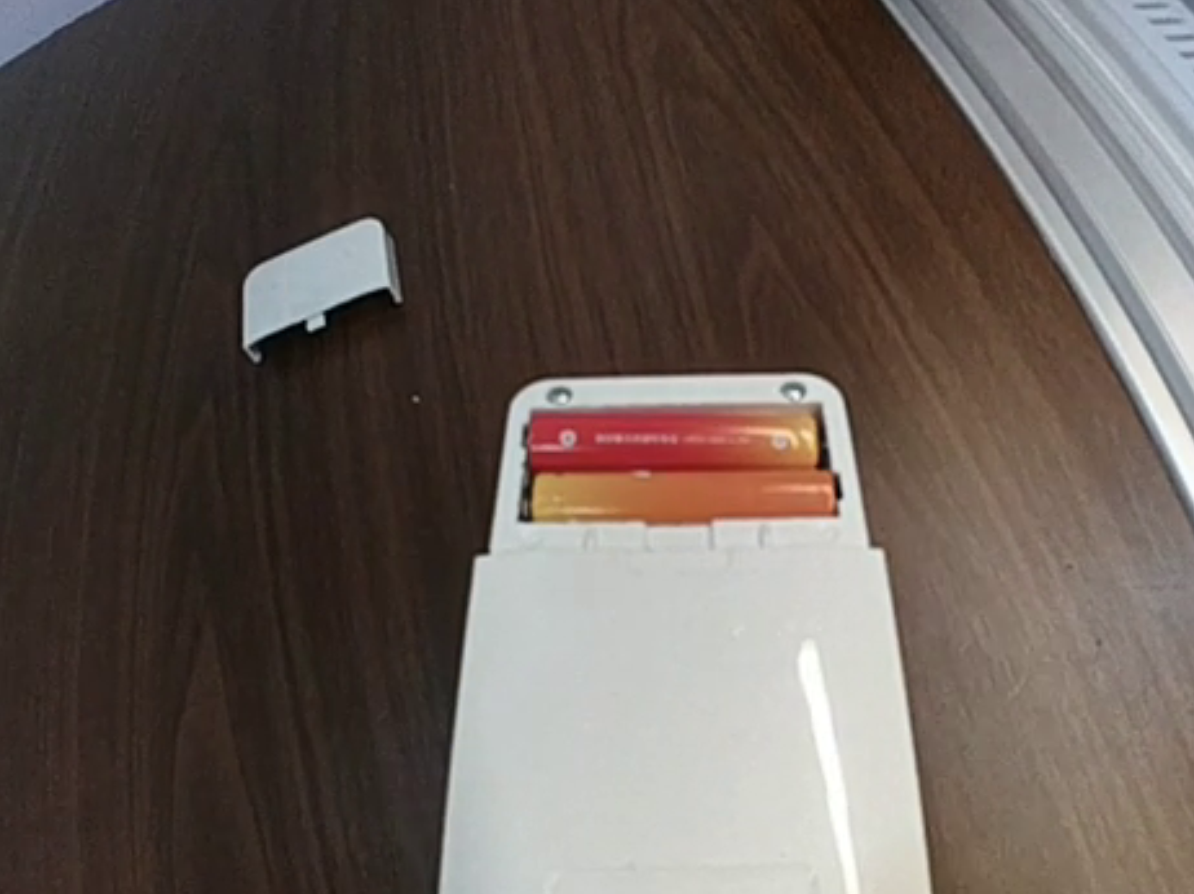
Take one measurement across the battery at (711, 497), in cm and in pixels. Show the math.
True size ≈ 4.3 cm
Edges: (531, 497), (836, 497)
Size in the image = 836 - 531 = 305 px
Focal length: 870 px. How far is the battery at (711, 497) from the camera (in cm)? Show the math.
Distance = focal length × true size / size in the image = 870 × 4.3 / 305 = 12.3 cm
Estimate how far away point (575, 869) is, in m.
0.09
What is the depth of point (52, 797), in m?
0.21
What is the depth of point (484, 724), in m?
0.10
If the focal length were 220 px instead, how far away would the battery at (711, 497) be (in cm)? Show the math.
Distance = focal length × true size / size in the image = 220 × 4.3 / 305 = 3.1 cm
